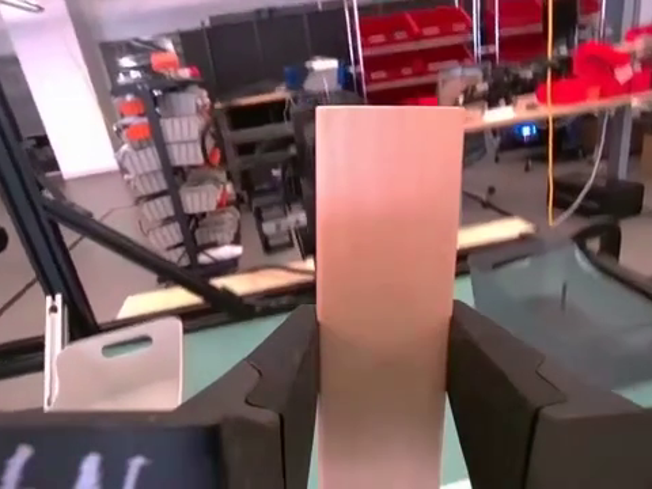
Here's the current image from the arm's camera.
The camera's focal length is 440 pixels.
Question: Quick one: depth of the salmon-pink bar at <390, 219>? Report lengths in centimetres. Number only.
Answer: 8.6

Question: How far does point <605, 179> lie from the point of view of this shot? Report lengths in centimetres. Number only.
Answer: 263.9

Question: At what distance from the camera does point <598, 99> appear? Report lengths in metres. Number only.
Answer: 2.264

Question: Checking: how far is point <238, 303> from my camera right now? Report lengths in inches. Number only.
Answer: 24.1

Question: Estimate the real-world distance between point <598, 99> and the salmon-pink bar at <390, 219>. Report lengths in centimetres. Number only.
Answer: 270.1

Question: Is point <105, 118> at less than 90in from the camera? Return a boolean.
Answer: false

